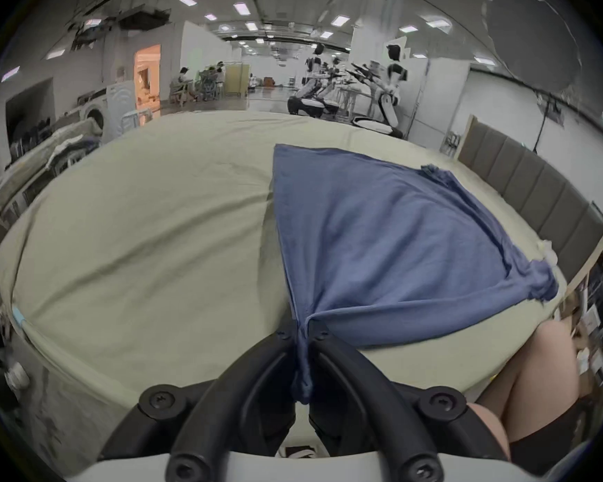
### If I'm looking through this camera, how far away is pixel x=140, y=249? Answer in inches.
~6.8 in

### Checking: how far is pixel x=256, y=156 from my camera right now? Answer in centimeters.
~38.1 cm

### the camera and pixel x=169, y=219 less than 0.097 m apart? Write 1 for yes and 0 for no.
0

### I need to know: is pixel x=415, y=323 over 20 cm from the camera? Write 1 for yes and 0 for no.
0

